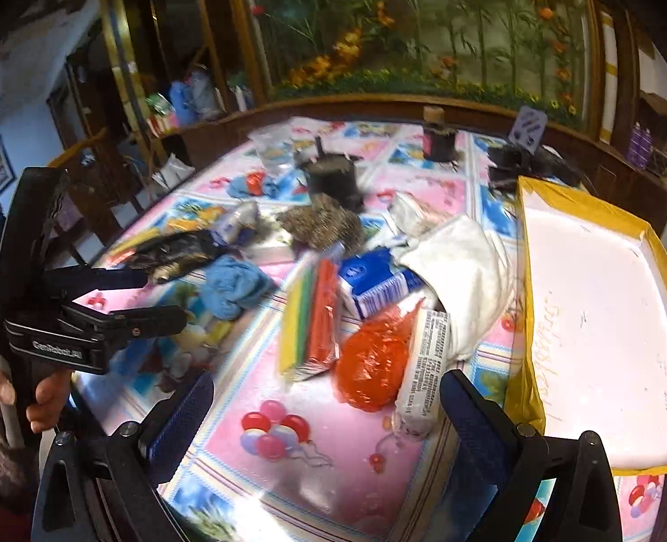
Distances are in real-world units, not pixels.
The point at column 182, row 138 to the point at column 459, row 184, how far? 2.028 m
How far does the camera sit from the point at column 182, row 138? 1.646 m
Is the point at column 292, row 254 less than 0.14 m out from the lens? Yes or no? no
Looking at this photo, what's the depth of the point at column 247, row 98? 1.385 m
How far back from the lens is the point at column 507, row 301? 0.192 m
The point at column 114, row 346 nearer to the lens than the point at column 144, row 209? Yes or no? yes
